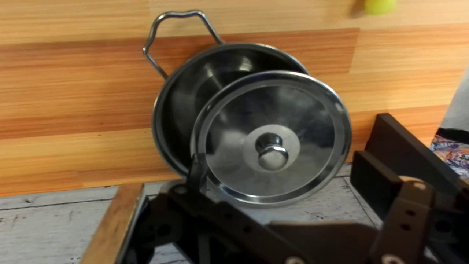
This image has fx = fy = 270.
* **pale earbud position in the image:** Pale earbud not visible.
* **camera range to the steel pot seen at (183, 98):** 161 millimeters.
